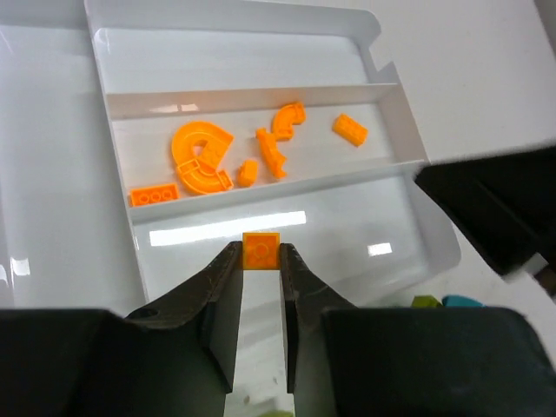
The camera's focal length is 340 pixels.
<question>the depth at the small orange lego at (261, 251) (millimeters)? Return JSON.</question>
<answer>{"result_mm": 146}</answer>
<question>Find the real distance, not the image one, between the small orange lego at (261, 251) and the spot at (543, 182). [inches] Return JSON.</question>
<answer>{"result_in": 5.3}</answer>
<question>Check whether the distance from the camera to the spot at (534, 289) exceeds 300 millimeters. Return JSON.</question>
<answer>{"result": true}</answer>
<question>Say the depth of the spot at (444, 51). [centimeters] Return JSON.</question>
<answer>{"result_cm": 42.1}</answer>
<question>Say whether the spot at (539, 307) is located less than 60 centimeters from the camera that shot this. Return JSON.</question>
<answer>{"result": true}</answer>
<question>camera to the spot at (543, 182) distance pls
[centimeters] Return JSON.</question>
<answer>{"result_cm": 15.5}</answer>
